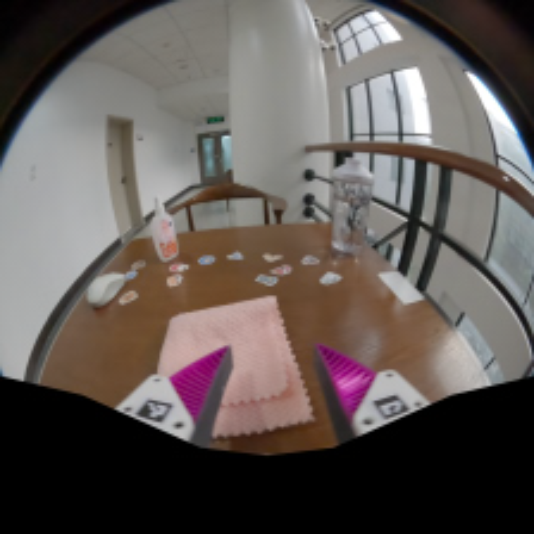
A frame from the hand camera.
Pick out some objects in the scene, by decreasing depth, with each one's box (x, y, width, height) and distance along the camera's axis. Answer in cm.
- wooden chair: [167, 184, 119, 47], 107.0 cm
- white glue bottle: [150, 198, 29, 64], 40.8 cm
- small sticker: [272, 265, 19, 12], 39.4 cm
- small sticker: [167, 274, 17, 12], 37.5 cm
- small sticker: [255, 274, 24, 12], 36.8 cm
- small sticker: [319, 272, 22, 14], 36.2 cm
- clear plastic water bottle: [331, 157, 43, 98], 35.0 cm
- white paper card: [379, 272, 45, 33], 34.0 cm
- white computer mouse: [86, 274, 40, 34], 30.3 cm
- pink cloth: [157, 296, 155, 140], 17.4 cm

